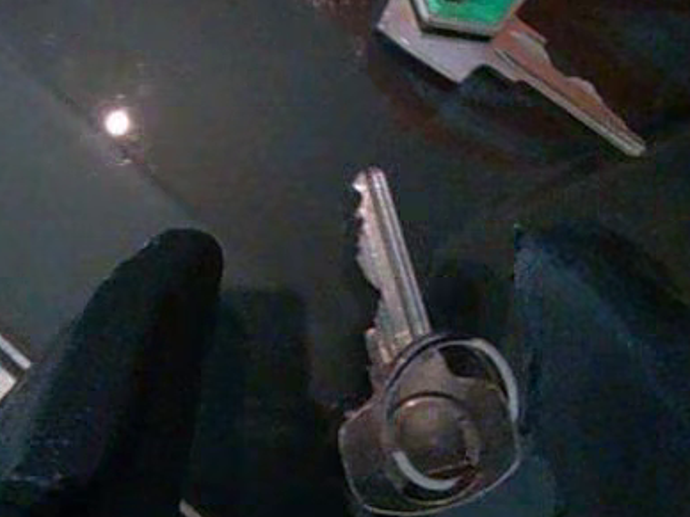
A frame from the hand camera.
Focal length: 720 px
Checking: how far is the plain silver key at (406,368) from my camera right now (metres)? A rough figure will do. 0.11 m
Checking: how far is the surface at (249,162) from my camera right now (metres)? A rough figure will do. 0.13 m
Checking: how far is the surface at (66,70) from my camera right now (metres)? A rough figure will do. 0.13 m
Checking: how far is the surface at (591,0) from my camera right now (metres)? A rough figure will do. 0.15 m
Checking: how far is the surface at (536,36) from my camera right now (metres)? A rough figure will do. 0.14 m
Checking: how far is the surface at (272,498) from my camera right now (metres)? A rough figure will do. 0.12 m
